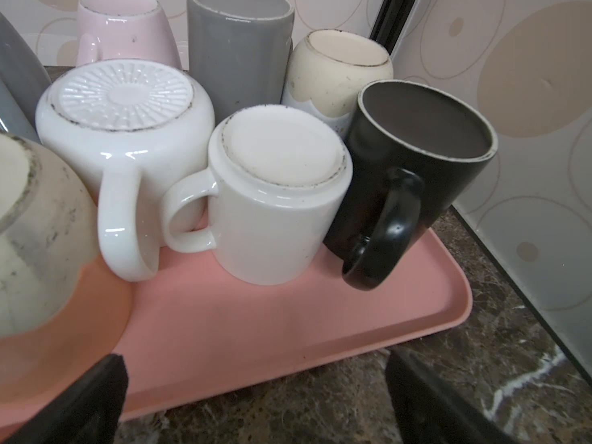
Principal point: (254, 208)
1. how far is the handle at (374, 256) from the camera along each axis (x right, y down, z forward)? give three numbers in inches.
(2.2, 0.8, 5.2)
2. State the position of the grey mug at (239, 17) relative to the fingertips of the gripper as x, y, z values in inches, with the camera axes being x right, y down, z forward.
(-0.4, -6.5, 3.0)
